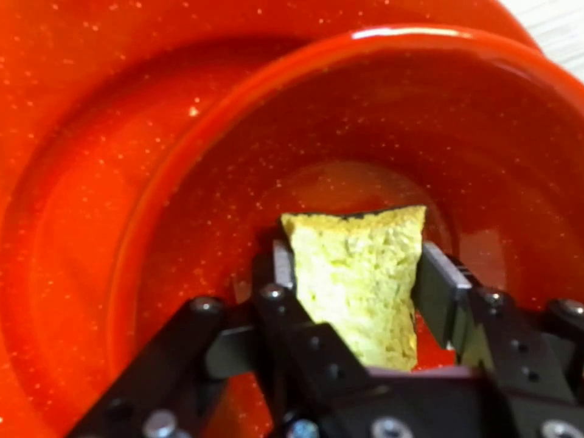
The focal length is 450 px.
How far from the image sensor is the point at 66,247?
161 mm

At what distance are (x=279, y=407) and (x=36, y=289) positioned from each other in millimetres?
107

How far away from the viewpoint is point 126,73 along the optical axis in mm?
144

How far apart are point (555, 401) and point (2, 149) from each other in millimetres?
162

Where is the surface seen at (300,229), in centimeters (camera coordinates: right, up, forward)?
(0.3, -0.3, 15.0)

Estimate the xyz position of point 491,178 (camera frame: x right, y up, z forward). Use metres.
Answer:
(0.069, 0.014, 0.160)

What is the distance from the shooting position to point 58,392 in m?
0.170

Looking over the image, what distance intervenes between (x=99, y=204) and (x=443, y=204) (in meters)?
0.129

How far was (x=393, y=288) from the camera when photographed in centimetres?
15.4

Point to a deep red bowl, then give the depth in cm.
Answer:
(395,103), 14.0 cm

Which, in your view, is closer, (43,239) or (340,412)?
(340,412)

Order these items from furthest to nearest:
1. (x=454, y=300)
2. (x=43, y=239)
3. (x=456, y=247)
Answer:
(x=456, y=247) > (x=43, y=239) > (x=454, y=300)

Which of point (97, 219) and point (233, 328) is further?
point (97, 219)

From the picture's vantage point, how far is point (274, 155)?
5.89 inches

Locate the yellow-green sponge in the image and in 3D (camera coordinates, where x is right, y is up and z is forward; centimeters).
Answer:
(355, 305), at (2.1, -2.9, 15.3)

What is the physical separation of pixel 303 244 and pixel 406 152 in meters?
0.050

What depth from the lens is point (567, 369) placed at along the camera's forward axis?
0.121 meters

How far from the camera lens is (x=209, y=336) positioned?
0.106 meters

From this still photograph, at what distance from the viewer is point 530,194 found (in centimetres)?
15.8
